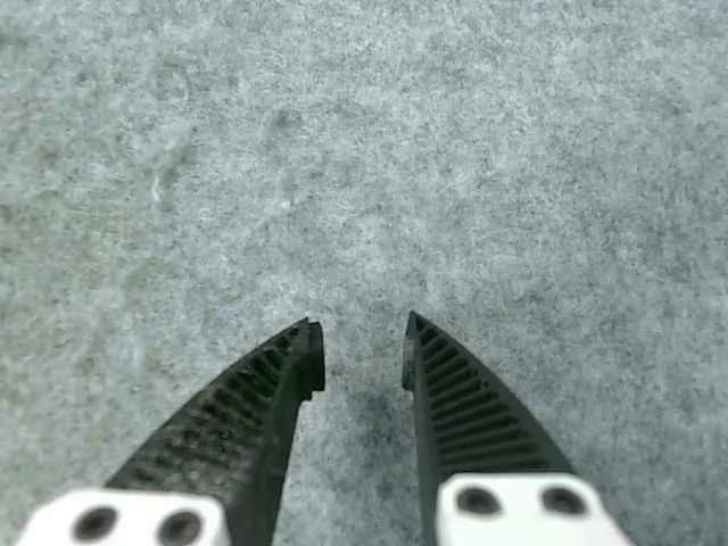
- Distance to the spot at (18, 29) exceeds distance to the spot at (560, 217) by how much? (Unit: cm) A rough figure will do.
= 3
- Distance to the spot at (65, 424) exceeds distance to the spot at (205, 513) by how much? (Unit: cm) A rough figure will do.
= 7
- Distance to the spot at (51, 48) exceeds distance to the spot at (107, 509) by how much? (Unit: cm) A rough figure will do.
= 10
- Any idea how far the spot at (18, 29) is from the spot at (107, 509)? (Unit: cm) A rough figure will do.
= 18
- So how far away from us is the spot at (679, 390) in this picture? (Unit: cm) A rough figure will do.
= 14
